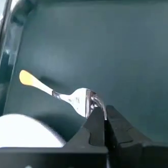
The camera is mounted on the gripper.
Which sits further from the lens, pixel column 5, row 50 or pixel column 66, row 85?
pixel column 5, row 50
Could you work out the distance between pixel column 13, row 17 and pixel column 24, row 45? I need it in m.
0.049 metres
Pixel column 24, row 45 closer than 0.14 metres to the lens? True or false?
false
